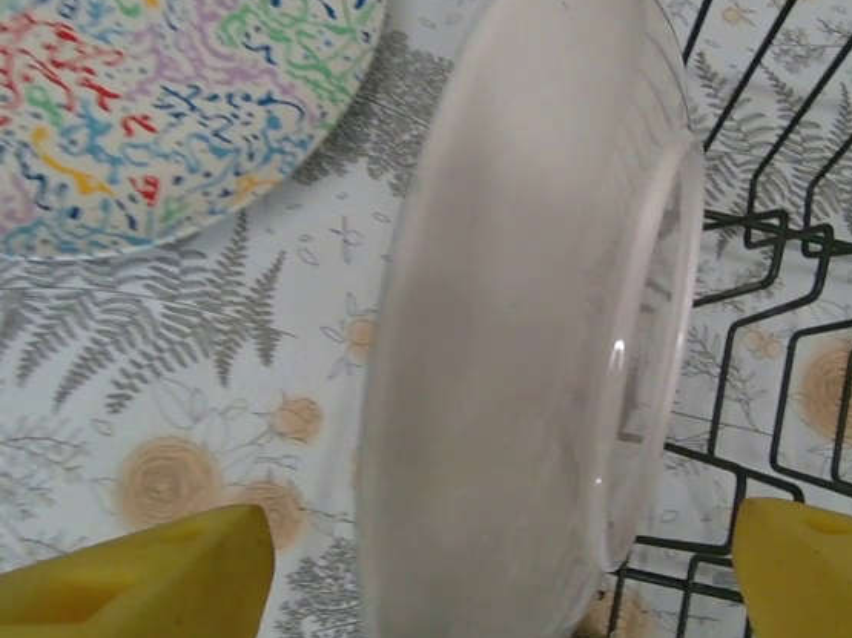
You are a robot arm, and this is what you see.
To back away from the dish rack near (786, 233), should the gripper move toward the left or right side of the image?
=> left
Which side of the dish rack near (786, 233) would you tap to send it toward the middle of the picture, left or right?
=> right
